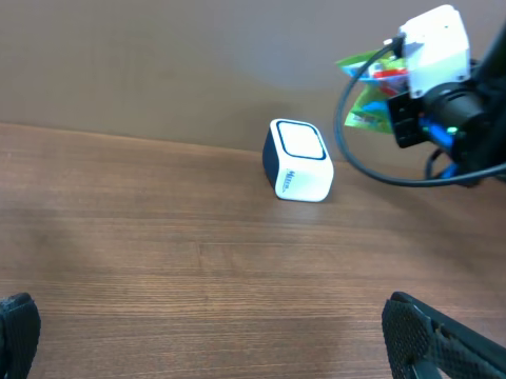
Aligning the claw with the packet at (371, 88) in the gripper's frame takes 18.4 cm right and 0.3 cm up.
The remaining forward travel before the fingers are even with the packet at (371, 88) is 34.1 cm.
